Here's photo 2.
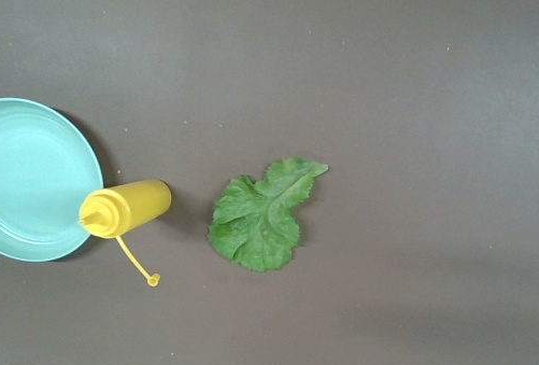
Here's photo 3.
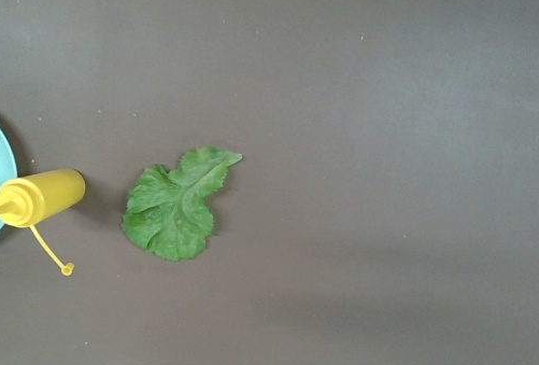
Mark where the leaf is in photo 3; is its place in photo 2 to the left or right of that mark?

Right.

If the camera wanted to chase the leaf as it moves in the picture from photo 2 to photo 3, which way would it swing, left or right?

Left.

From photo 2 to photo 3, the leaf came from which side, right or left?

Right.

